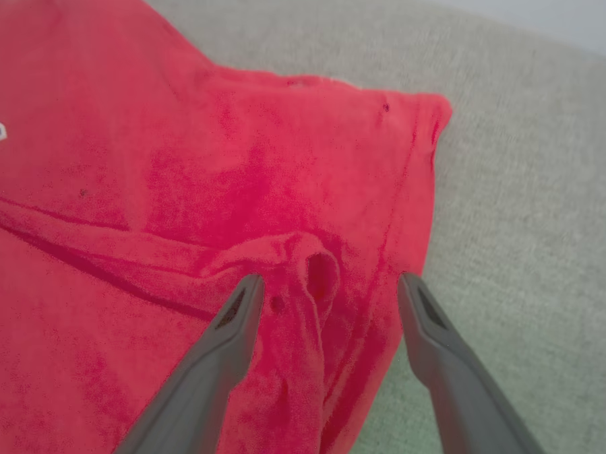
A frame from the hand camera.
- Report the point-to-point distance between the garment at (94, 185) and the spot at pixel (309, 352). Measure in inches. No need to be exact. Number only.
= 5
- Depth estimate for the garment at (94, 185), please. Measure in inches. No need to be exact. Number only.
= 6
- Report the depth value at the spot at pixel (499, 246). Measure in inches. No need to be exact. Number only.
= 6
- Which is farther away in this picture, the spot at pixel (62, 59) or the spot at pixel (370, 190)?
= spot at pixel (62, 59)
- Work out how far the spot at pixel (104, 203) is from the camera's viewpoint. Measure in inches. No need to be exact. Number only.
= 6
